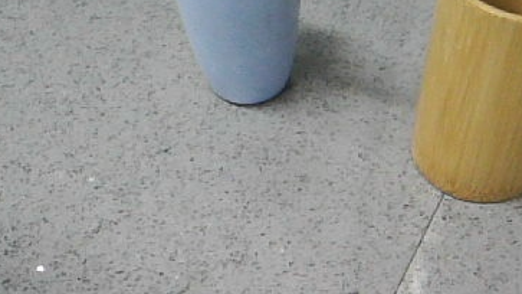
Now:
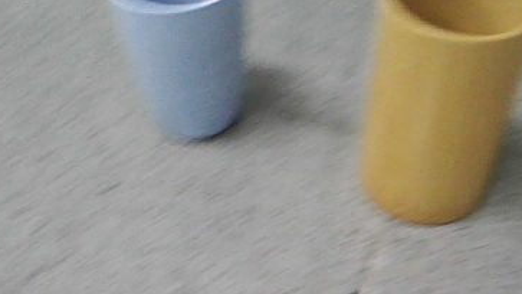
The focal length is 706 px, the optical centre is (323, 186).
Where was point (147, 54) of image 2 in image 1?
[206, 18]
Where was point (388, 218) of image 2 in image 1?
[441, 194]
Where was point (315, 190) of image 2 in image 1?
[369, 162]
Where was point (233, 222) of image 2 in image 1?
[286, 191]
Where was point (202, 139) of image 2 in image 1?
[254, 104]
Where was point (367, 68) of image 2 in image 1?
[423, 36]
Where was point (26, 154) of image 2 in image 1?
[81, 114]
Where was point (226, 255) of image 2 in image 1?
[279, 225]
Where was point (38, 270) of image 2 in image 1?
[94, 231]
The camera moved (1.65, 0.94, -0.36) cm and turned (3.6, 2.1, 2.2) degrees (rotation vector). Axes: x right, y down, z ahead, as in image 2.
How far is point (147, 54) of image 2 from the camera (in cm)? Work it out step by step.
Match in image 1: (206, 18)
Lens distortion: small
With the camera's turn undone = (206, 18) rotated by (-3.6, -2.1, -2.2) degrees = (175, 68)
Disparity in x = 175 - 147 = 28 px
Pixels from centre = 175 - 323 = -148 px
Depth = (focal length × move right - pixels from centre × move ahead) / disparity = (706 × 1.65 - (-148) × (-0.36)) / 28 = (1164.9 - 53.28) / 28 = 1111.62 / 28 = 39.7 cm
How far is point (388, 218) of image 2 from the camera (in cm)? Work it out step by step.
Match in image 1: (441, 194)
Lens distortion: small
With the camera's turn undone = (441, 194) rotated by (-3.6, -2.1, -2.2) degrees = (416, 234)
Disparity in x = 416 - 388 = 28 px
Pixels from centre = 416 - 323 = 93 px
Depth = (focal length × move right - pixels from centre × move ahead) / disparity = (706 × 1.65 - 93 × (-0.36)) / 28 = (1164.9 - (-33.48)) / 28 = 1198.38 / 28 = 42.8 cm
